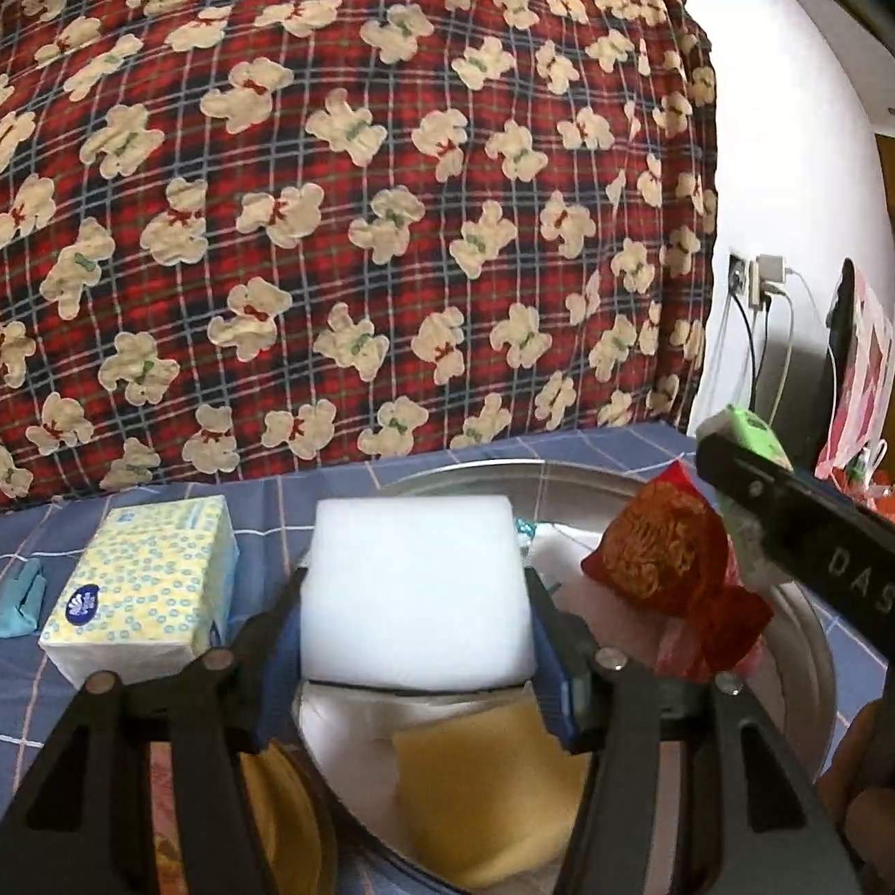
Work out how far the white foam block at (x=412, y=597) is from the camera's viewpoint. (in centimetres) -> Around 10.1 centimetres.
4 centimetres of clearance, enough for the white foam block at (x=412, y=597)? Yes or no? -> No.
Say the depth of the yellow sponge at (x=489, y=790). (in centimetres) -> Around 10.6 centimetres.
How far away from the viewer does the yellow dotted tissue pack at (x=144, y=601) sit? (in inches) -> Around 6.6 inches.
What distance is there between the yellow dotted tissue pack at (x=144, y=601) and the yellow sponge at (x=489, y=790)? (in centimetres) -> Around 17.1 centimetres.
